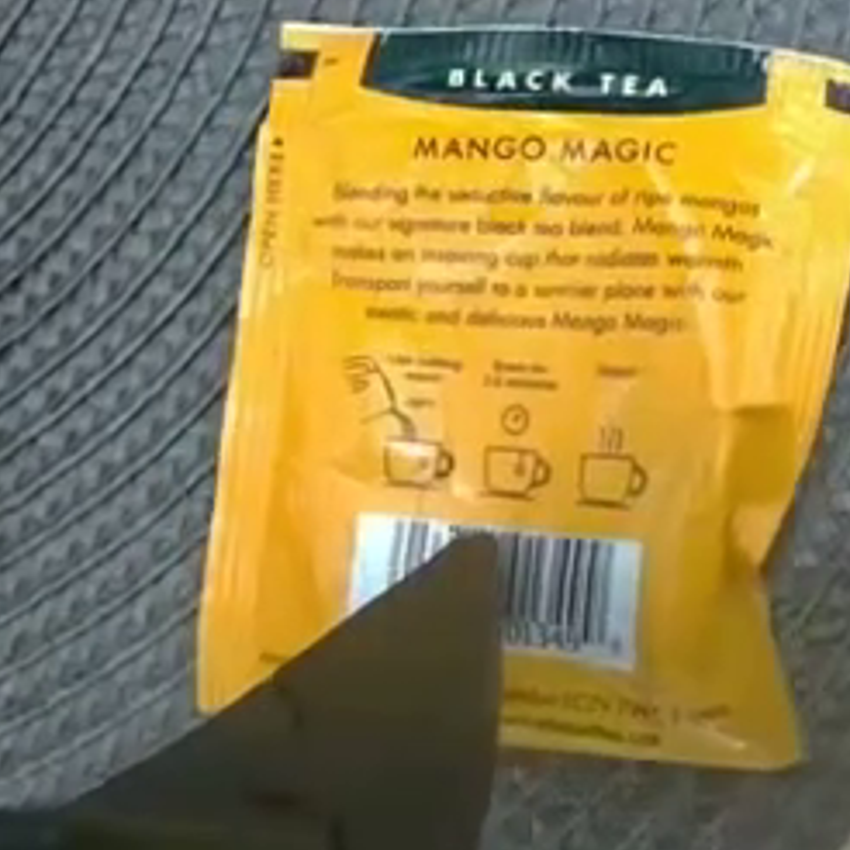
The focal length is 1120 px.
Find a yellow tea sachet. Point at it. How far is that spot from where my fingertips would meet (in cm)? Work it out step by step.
Where the fingertips would meet: pixel (698, 585), depth ≈ 10.9 cm
Yellow tea sachet: pixel (558, 219), depth ≈ 11.1 cm
Ahead = object depth − fingertip depth = 11.1 − 10.9 = 0.2 cm
Right of the fingertips ≈ -1.4 cm
Down from the fingertips ≈ -3.6 cm
Straight-line distance = √(ahead² + right² + down²) = √(0.2² + (-1.4)² + (-3.6)²) = 3.9 cm
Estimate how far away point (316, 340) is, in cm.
11.5
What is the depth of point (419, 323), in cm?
11.2
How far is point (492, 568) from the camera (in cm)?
9.5
